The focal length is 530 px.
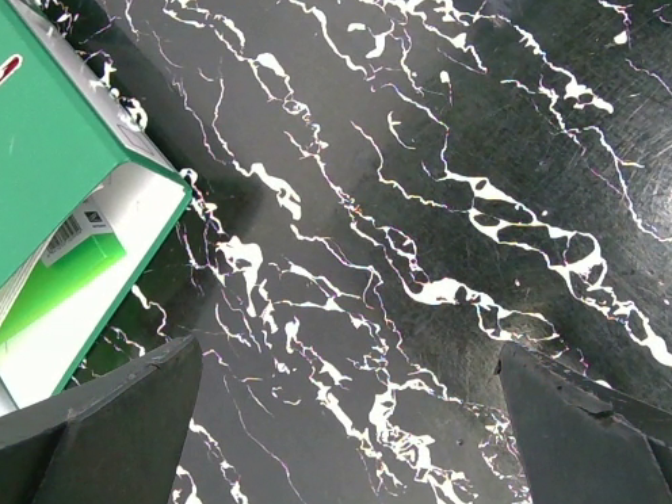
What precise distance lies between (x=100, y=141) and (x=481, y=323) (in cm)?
24.9

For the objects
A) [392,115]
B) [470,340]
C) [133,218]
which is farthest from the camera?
[133,218]

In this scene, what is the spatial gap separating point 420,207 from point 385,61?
9.1cm

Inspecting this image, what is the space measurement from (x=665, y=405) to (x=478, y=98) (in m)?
0.185

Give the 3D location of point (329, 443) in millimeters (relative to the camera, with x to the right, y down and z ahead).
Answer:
(-4, 123, 331)

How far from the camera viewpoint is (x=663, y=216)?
249 mm

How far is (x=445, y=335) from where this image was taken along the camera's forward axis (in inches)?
11.74

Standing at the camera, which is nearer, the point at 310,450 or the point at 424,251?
the point at 424,251

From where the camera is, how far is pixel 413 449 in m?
0.305

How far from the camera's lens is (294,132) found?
35.0 centimetres

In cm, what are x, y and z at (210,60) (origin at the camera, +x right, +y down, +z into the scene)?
(-8.9, -13.6, 38.5)

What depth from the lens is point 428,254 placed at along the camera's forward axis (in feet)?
0.998

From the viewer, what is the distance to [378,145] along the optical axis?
32.1 cm

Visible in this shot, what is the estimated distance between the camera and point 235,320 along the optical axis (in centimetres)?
36.9

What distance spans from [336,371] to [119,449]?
9.36 inches

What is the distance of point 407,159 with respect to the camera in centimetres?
31.2

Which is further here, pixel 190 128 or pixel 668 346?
pixel 190 128

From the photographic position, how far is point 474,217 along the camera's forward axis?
292mm

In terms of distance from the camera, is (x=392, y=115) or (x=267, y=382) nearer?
(x=392, y=115)

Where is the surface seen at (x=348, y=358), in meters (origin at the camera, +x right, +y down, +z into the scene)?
(0.008, 0.066, 0.327)

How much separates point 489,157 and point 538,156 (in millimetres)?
26

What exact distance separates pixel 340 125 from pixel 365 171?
34 millimetres

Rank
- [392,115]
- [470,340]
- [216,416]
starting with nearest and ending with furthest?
[470,340]
[392,115]
[216,416]
